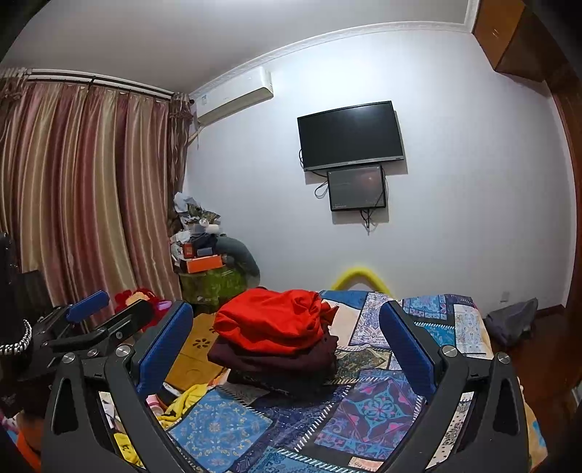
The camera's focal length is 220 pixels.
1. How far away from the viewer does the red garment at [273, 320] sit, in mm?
440mm.
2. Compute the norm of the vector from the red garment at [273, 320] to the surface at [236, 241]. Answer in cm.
139.2cm.
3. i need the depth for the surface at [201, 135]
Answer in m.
2.021m.
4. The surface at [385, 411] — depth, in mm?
346mm.
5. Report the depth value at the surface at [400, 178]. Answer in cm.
133.9cm.
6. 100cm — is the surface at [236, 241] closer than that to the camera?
No.
